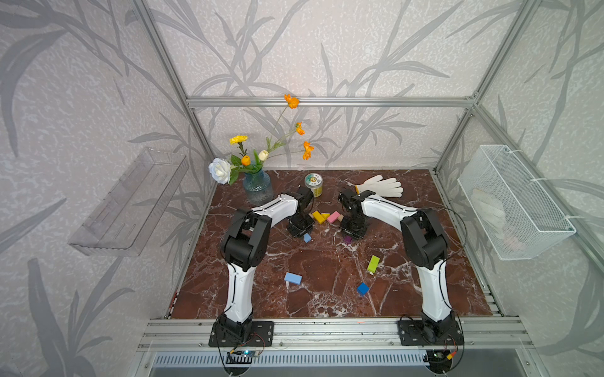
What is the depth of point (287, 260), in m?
0.917
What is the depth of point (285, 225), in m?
1.021
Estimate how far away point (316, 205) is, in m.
1.089
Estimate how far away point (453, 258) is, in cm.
92.8
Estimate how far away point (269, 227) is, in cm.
55.5
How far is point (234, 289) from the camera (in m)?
0.595
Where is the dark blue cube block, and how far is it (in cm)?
(362, 289), 84.2 cm
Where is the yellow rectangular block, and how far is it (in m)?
(319, 216), 1.035 m
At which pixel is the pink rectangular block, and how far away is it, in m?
(335, 215), 1.037 m
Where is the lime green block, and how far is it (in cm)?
(373, 262), 89.7 cm
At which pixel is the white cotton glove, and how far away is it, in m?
(390, 187), 1.155 m
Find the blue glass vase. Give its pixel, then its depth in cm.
(257, 186), 100.0 cm
